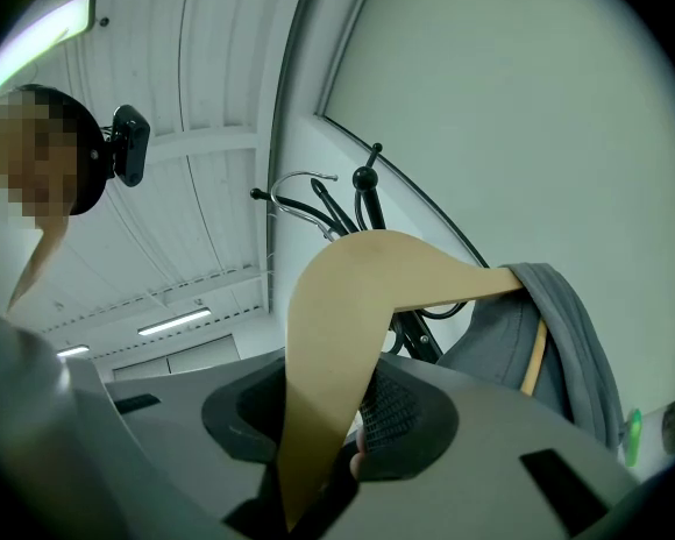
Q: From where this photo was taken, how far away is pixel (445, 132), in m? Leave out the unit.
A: 0.429
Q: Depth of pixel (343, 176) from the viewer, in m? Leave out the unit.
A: 0.682
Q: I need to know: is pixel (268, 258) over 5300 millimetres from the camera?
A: No
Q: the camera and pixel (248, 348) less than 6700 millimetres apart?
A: Yes
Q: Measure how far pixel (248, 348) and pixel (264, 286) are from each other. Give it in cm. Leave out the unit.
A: 182.5
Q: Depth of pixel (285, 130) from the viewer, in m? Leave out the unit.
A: 0.955
